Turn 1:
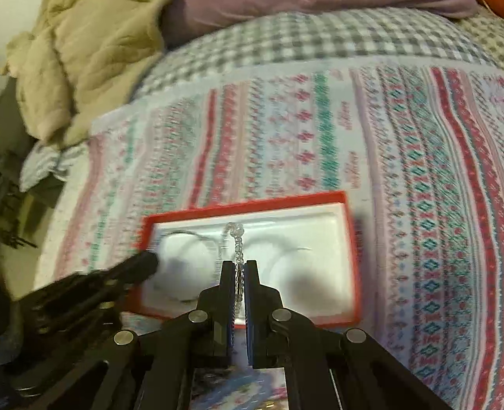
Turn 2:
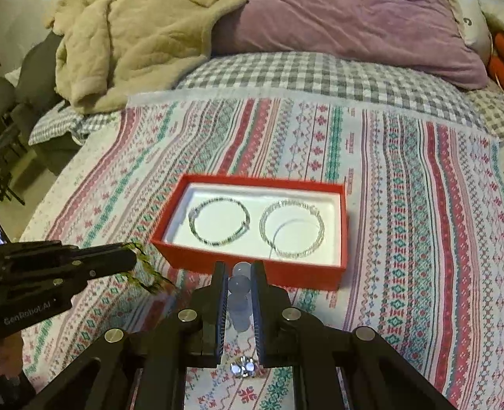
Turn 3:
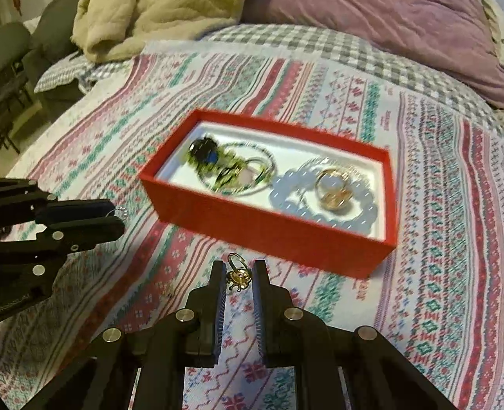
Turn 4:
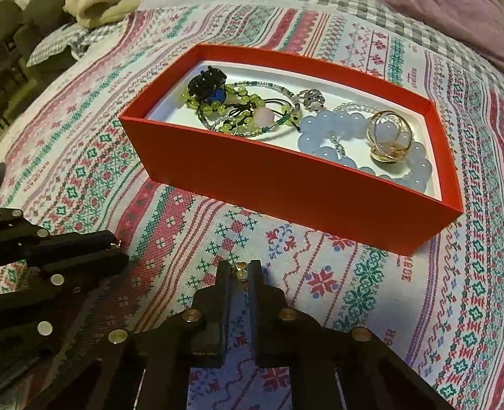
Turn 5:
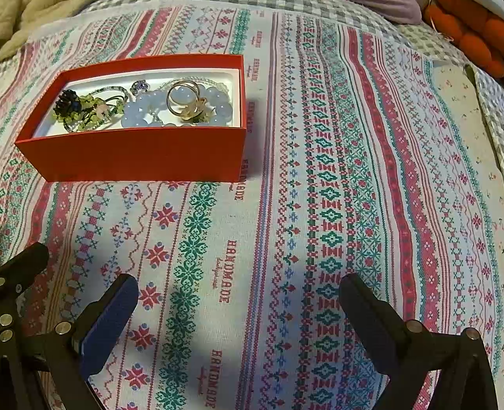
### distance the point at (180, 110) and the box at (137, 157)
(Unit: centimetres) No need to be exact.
5 centimetres

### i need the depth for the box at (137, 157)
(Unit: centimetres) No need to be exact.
16 centimetres

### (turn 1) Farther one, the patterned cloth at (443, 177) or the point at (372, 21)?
the point at (372, 21)

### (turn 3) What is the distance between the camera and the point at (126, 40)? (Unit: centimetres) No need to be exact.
52 centimetres

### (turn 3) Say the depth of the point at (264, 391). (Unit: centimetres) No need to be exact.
14 centimetres

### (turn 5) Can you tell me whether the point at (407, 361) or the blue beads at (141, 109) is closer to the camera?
the point at (407, 361)

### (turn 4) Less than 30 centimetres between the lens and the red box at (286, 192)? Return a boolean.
true

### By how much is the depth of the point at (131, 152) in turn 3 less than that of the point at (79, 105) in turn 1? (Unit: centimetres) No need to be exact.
28 centimetres

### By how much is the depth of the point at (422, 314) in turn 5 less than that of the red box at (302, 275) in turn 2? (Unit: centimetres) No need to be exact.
7 centimetres

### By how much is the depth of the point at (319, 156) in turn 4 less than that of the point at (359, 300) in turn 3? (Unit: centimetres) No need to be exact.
4 centimetres

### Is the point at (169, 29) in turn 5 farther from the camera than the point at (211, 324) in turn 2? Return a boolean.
true

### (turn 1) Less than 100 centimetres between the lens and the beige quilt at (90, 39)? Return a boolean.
true

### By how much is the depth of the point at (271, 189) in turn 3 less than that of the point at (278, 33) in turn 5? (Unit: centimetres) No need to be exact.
10 centimetres

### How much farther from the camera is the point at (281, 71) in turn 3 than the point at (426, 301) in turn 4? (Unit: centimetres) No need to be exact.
23 centimetres

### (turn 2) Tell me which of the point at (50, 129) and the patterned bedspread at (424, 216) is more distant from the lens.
the point at (50, 129)

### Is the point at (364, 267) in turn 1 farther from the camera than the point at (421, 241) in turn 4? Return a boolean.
true

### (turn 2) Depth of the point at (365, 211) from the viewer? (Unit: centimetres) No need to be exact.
29 centimetres

